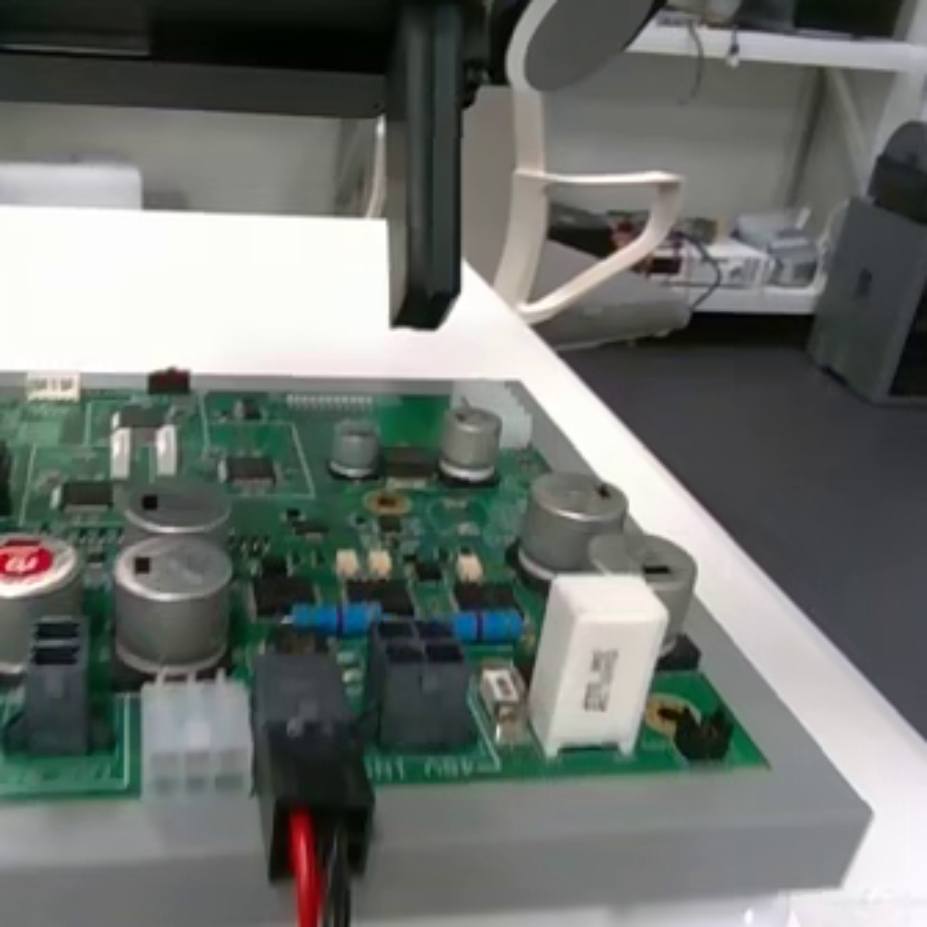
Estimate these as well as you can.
The estimated width of the white connector at pixel [183, 735] is 14 millimeters.
